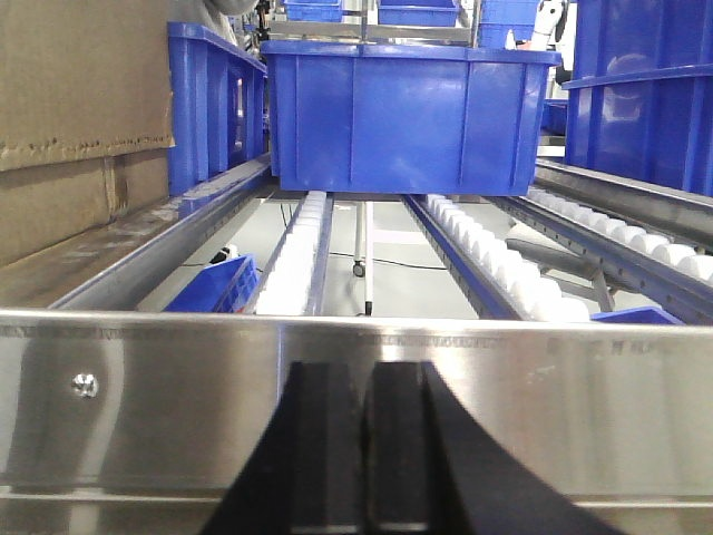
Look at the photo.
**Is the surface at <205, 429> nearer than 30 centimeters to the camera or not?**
yes

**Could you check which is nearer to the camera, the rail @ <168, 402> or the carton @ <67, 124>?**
rail

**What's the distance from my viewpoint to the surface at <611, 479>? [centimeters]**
21.4

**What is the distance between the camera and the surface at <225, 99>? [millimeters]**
695

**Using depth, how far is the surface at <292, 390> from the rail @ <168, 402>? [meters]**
0.124

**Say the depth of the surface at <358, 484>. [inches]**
3.0

